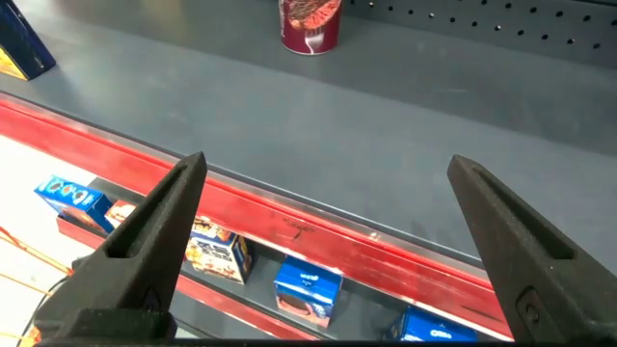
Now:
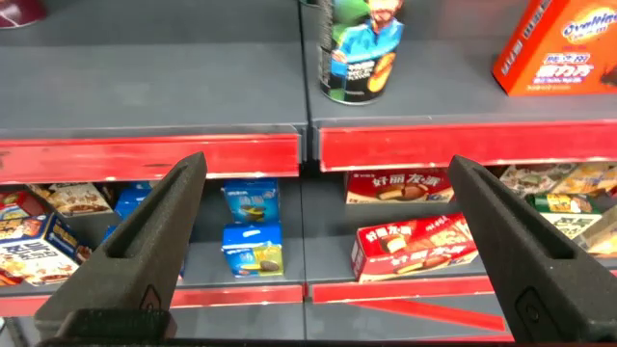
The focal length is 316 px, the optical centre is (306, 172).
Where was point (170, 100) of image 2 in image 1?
hidden
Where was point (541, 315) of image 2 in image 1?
on the gripper
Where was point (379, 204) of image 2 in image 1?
hidden
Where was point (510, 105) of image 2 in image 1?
out of view
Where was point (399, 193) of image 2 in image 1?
hidden
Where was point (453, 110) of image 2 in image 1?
out of view
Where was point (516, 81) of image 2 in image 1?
out of view
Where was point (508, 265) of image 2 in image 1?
on the gripper
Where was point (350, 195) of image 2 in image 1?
hidden
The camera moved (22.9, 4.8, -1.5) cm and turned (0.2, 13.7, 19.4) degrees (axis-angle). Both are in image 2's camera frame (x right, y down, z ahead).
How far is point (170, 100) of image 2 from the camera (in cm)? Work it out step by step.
Match in image 1: hidden, so can't triangulate
Depth ≈ 30.4 cm
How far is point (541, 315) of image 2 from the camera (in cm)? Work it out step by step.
Match in image 1: it moves with the camera, so can't triangulate
Depth ≈ 7.4 cm
